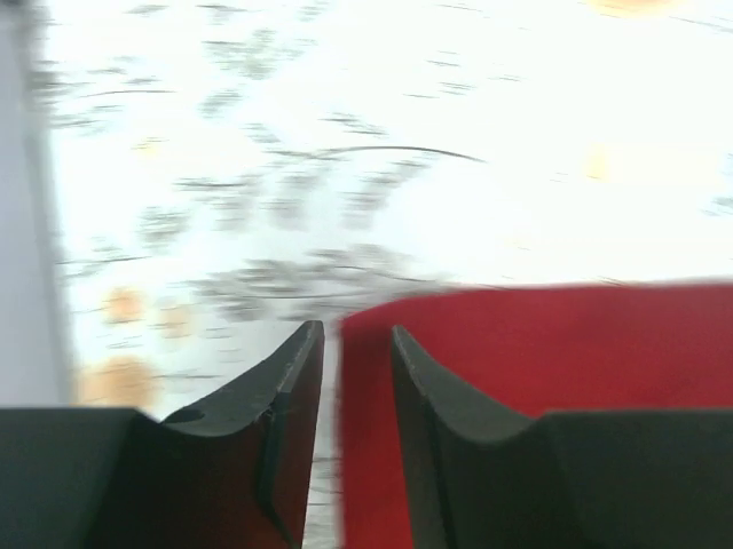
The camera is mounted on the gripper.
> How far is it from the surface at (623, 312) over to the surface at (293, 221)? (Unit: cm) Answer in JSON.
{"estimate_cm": 12.8}
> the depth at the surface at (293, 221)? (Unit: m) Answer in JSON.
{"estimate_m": 0.181}
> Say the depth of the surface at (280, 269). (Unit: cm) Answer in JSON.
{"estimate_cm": 18.4}
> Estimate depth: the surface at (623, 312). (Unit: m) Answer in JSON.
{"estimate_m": 0.161}
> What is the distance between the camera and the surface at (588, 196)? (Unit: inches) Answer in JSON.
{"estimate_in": 6.1}
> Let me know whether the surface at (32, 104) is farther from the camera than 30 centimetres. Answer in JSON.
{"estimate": false}
